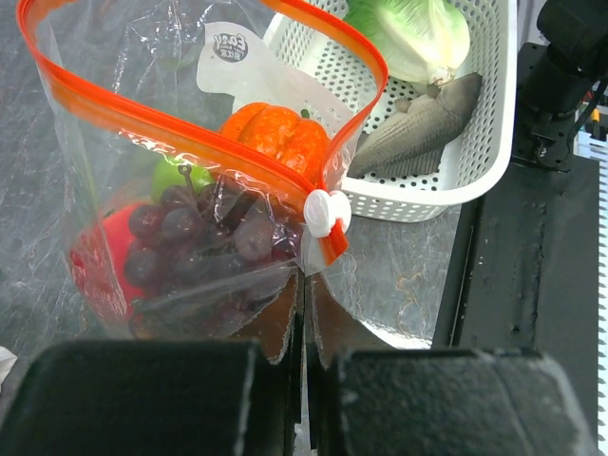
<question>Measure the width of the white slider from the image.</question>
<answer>~0.6 inches</answer>
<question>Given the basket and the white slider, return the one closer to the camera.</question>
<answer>the white slider</answer>
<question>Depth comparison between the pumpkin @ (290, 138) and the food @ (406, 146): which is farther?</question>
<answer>the food</answer>
